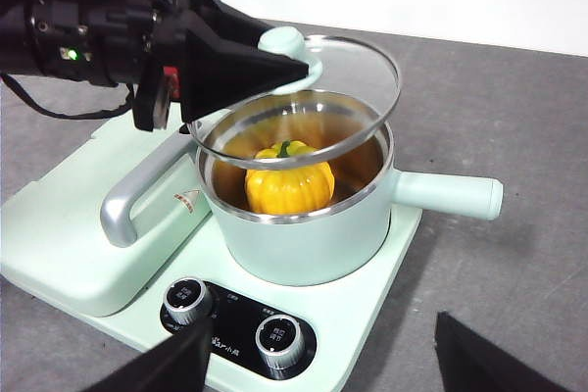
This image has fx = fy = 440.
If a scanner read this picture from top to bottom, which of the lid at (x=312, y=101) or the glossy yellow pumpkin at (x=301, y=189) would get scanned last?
the glossy yellow pumpkin
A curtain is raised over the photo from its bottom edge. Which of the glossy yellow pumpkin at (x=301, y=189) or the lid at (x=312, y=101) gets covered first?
the glossy yellow pumpkin
